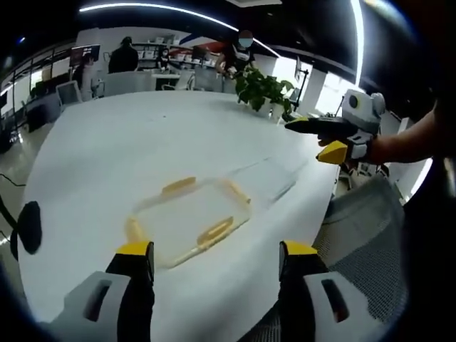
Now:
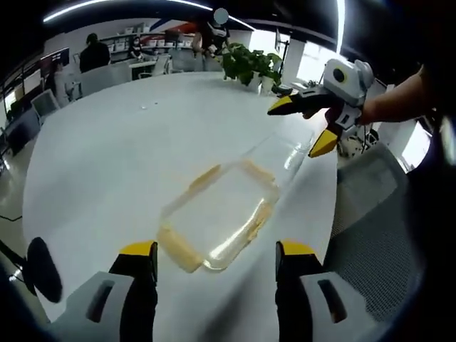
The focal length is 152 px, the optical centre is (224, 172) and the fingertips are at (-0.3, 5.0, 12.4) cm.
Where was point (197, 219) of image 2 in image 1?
[161, 219]
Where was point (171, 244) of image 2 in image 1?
[133, 233]
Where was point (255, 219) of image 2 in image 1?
[215, 232]
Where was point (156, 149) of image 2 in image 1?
[152, 156]
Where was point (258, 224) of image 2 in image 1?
[214, 236]
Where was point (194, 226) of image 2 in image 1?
[156, 224]
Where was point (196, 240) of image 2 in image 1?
[156, 235]
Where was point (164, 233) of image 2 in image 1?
[130, 222]
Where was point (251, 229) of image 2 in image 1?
[205, 239]
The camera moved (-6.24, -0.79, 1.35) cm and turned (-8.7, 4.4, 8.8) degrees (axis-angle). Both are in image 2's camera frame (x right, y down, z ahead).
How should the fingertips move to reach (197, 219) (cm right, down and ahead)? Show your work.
Match in image 1: (161, 219)
Lens distortion: too large to triangulate
Estimated depth ≈ 18.8 cm
Right of the camera ≈ -3.5 cm
Down from the camera ≈ 6.1 cm
Offset = (right, down, depth) - fingertips = (-3.5, 6.1, 18.8) - (-0.3, 5.0, 12.4) = (-3.2, 1.1, 6.4) cm
Between the fingers? no
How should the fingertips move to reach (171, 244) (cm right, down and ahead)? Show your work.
Match in image 1: (133, 233)
Lens distortion: too large to triangulate
Estimated depth ≈ 15.6 cm
Right of the camera ≈ -6.2 cm
Down from the camera ≈ 8.5 cm
Offset = (right, down, depth) - fingertips = (-6.2, 8.5, 15.6) - (-0.3, 5.0, 12.4) = (-5.9, 3.5, 3.2) cm
Between the fingers? no
